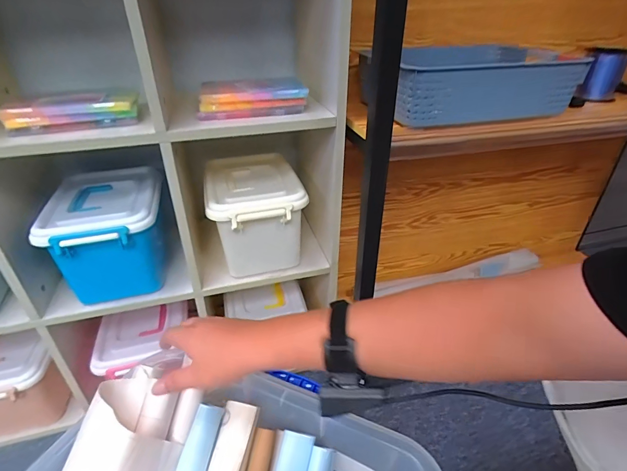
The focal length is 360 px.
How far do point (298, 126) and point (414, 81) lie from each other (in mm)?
202

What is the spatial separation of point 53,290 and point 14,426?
384mm

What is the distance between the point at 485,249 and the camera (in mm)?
1198

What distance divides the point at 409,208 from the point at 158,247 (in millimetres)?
667

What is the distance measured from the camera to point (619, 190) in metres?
1.243

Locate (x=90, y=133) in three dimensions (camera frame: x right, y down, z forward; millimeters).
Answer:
(-355, -161, 576)

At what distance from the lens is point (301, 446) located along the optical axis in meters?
0.486

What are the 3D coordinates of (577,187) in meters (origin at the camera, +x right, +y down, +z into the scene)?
(0.830, -0.150, 1.140)

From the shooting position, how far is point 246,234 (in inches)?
28.36

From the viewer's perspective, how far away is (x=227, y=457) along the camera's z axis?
47.7 centimetres

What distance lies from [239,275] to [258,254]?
67 millimetres

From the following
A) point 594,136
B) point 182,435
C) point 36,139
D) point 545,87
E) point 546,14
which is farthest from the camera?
point 546,14

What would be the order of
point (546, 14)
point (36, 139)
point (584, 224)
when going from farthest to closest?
point (584, 224) → point (546, 14) → point (36, 139)

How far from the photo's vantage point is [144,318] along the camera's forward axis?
35.51 inches

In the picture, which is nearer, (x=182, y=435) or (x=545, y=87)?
(x=182, y=435)

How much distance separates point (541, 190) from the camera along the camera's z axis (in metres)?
1.109

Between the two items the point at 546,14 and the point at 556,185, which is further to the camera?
the point at 556,185

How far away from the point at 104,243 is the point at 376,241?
488 mm

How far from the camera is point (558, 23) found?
0.843m

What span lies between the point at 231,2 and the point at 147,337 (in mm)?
852

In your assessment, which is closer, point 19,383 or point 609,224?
point 19,383

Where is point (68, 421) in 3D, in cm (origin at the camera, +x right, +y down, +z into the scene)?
(-58.6, 44.4, 86.6)

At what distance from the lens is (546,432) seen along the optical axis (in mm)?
841
